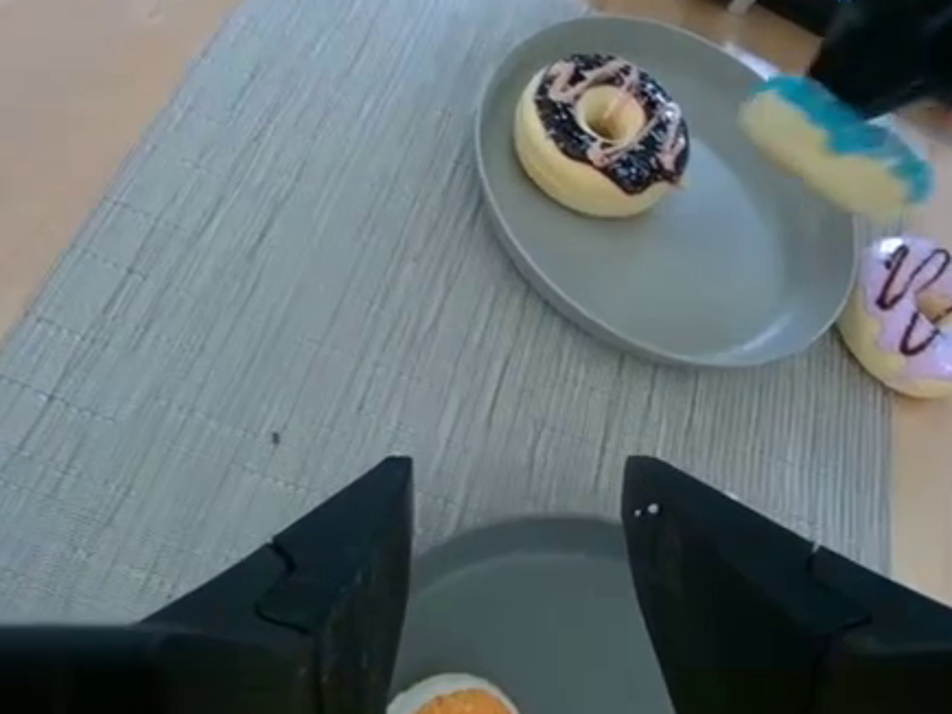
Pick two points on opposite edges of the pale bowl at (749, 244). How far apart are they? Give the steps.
Actual size ≈ 20.4 cm
Edge pixels: (544, 28), (762, 363)
Size in pixels = √((762 - 544)² + (363 - 28)²) = 400 px
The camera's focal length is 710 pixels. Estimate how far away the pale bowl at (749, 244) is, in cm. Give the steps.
Depth = focal length · actual size / size in pixels = 710 · 20.4 / 400 = 36.2 cm
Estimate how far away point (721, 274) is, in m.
0.349
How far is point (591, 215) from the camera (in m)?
0.343
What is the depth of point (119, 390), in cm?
25.8
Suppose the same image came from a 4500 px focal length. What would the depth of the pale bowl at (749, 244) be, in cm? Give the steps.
Depth = focal length · actual size / size in pixels = 4500 · 20.4 / 400 = 229.5 cm
